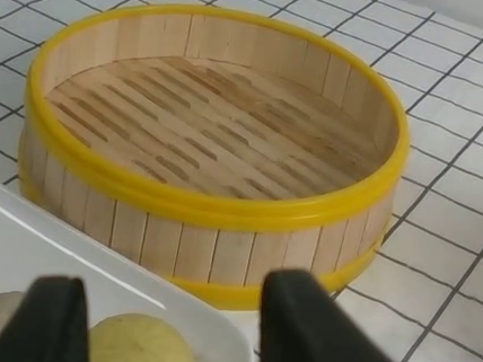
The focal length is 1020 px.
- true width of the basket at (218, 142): 22 cm
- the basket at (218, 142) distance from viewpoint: 61 cm
